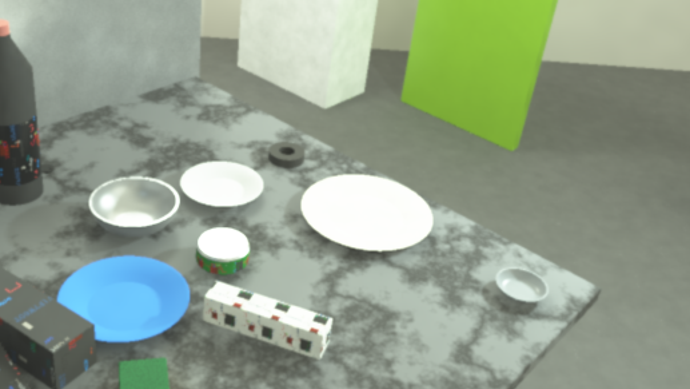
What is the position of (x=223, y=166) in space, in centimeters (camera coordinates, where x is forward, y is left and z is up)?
(147.2, 23.0, 5.3)

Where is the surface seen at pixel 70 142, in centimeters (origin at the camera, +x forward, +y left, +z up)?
(150.8, 53.7, 10.1)

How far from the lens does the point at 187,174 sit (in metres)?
1.429

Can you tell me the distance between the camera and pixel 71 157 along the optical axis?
4.804 feet

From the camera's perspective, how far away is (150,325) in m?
1.110

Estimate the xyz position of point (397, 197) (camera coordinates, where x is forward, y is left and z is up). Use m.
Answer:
(1.471, -0.097, -0.005)

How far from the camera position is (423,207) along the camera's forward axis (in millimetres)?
1442

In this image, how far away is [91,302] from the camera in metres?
1.137

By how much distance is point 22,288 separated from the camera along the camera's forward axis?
3.439 feet

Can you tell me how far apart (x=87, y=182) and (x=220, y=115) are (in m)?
0.370

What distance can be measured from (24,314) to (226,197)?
475 mm

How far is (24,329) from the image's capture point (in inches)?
38.82

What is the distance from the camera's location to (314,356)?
1.107 meters

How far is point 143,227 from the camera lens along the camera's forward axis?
4.062 ft
